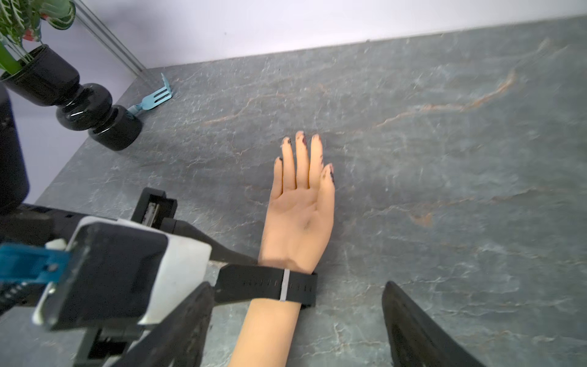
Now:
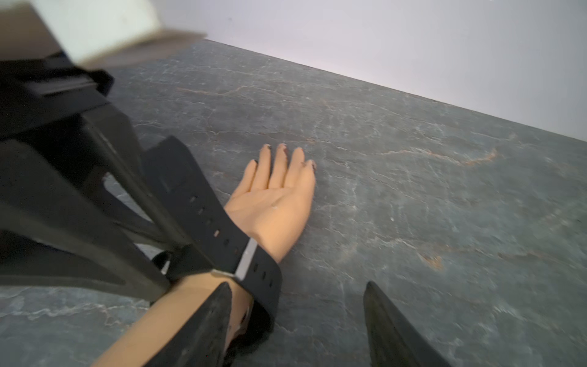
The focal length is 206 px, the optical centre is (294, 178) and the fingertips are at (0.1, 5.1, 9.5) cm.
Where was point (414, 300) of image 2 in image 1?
[404, 253]
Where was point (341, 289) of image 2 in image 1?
[344, 255]
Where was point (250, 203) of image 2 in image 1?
[283, 210]
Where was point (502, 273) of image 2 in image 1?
[493, 216]
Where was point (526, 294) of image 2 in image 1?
[517, 231]
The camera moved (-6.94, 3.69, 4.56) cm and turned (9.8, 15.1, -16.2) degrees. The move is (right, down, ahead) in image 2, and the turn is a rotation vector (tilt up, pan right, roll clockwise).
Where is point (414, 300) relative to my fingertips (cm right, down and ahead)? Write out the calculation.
Same point in image 1: (404, 253)
Lens distortion: small
With the camera's turn undone = (404, 253) rotated by (-9.8, -15.1, 16.2) degrees = (319, 308)
Disparity in x = 319 − 414 = -95 px
Pixels from centre = 319 − 294 = 25 px
Depth = (focal length × move right − pixels from centre × move ahead) ÷ disparity = (206 × (-6.94) − 25 × 4.56) ÷ (-95) = (-1429.64 − 114) ÷ (-95) = -1543.64 ÷ (-95) = 16.2 cm
Right of the camera ≈ 9.4 cm
Down from the camera ≈ 9.0 cm
From the fingertips = (right, down, depth) − fingertips = (9.4, 9.0, 16.2) − (0.1, 5.1, 9.5) = (9.3, 3.9, 6.7) cm
Would the fingertips close on that exact spot? no
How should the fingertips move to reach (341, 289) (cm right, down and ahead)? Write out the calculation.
Same point in image 1: (344, 255)
Lens distortion: small
With the camera's turn undone = (344, 255) rotated by (-9.8, -15.1, 16.2) degrees = (261, 301)
Disparity in x = 261 − 341 = -80 px
Pixels from centre = 261 − 294 = -33 px
Depth = (focal length × move right − pixels from centre × move ahead) ÷ disparity = (206 × (-6.94) − (-33) × 4.56) ÷ (-80) = (-1429.64 − (-150.48)) ÷ (-80) = -1279.16 ÷ (-80) = 16.0 cm
Right of the camera ≈ 3.6 cm
Down from the camera ≈ 8.1 cm
From the fingertips = (right, down, depth) − fingertips = (3.6, 8.1, 16.0) − (0.1, 5.1, 9.5) = (3.5, 3.0, 6.5) cm
Would the fingertips close on that exact spot? no
